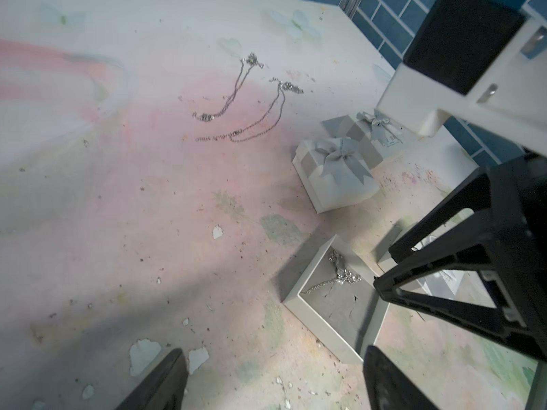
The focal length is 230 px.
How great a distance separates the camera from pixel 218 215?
20.9 cm

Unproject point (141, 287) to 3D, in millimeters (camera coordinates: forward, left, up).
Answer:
(161, 94, -55)

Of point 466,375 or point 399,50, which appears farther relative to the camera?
point 399,50

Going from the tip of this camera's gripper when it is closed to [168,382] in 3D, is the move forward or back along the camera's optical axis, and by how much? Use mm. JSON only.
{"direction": "back", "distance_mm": 18}

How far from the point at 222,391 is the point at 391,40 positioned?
0.726m

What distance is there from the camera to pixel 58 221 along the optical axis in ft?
0.538

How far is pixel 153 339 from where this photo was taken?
0.149m

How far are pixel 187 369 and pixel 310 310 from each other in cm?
9.4

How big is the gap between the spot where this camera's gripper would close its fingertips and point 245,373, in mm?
89

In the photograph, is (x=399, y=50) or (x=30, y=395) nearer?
(x=30, y=395)

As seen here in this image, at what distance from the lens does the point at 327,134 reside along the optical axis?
0.328 metres

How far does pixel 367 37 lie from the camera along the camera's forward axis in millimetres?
619

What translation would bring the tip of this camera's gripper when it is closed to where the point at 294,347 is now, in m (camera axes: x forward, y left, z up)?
(0.086, -0.017, -0.051)

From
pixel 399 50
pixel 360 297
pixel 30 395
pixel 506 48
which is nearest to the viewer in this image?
pixel 506 48

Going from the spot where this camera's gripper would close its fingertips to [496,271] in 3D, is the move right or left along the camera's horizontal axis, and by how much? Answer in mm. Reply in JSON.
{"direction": "right", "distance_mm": 92}

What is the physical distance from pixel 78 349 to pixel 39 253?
66 mm

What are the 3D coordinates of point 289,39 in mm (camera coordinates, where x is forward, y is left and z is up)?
(417, -28, 268)

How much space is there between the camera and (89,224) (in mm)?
170

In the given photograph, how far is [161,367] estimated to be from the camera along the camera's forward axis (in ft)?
0.261

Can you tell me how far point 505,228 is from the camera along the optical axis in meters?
0.092

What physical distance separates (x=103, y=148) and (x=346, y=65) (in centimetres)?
43.0

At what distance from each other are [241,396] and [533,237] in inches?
6.95

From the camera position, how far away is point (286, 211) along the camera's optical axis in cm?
23.9

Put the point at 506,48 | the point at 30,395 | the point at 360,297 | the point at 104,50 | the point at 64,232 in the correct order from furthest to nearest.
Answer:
the point at 104,50
the point at 360,297
the point at 64,232
the point at 30,395
the point at 506,48

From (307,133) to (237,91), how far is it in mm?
103

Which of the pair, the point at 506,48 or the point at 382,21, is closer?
the point at 506,48

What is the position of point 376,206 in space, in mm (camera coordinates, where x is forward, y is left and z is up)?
(293, -131, -3)
